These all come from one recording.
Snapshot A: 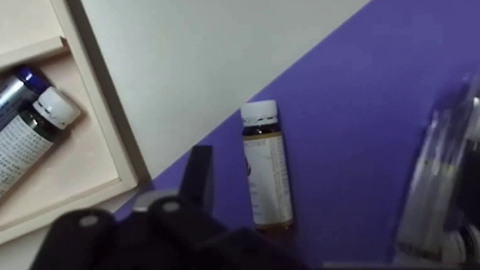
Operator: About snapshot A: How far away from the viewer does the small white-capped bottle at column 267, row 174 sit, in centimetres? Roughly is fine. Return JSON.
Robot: {"value_cm": 27}
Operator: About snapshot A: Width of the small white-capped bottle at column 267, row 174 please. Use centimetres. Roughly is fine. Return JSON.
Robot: {"value_cm": 2}
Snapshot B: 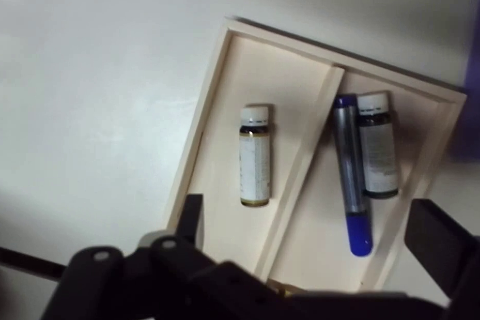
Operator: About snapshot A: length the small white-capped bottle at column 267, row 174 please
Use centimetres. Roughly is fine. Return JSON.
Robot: {"value_cm": 7}
